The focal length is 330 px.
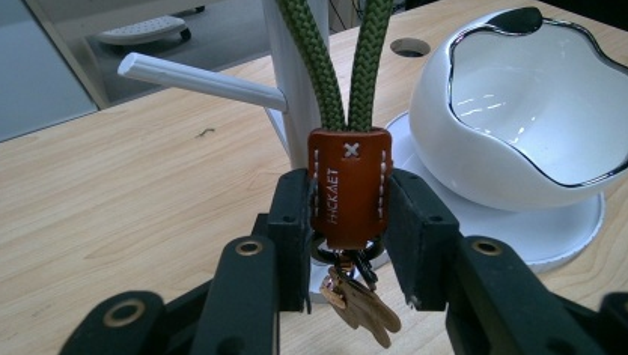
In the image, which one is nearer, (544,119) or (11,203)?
(544,119)

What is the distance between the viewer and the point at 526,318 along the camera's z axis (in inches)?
2.08

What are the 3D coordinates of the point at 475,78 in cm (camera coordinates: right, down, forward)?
(12.1, -7.4, 24.4)

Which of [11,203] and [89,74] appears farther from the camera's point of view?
[89,74]

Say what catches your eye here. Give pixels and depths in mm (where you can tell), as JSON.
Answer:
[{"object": "brown leather key fob", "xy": [351, 184], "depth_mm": 89}, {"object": "doubled green cord", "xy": [318, 59]}, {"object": "white post", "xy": [291, 80]}, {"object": "side peg", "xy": [198, 75], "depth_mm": 103}]

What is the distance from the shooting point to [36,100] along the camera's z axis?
3.730ft

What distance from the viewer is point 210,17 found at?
192.7 centimetres

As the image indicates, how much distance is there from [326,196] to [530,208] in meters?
0.16

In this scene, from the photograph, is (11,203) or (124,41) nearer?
(11,203)

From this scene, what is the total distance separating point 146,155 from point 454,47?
0.27 metres

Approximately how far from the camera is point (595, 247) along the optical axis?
0.730 feet

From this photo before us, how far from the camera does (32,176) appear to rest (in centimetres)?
29.0

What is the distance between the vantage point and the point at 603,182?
0.574 ft

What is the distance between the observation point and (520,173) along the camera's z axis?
17.3 cm

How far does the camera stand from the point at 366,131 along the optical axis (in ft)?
0.30

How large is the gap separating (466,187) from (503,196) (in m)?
0.02

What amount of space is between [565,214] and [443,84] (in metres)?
0.13

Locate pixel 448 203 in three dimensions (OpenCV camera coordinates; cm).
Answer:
(9.6, 1.9, 23.5)
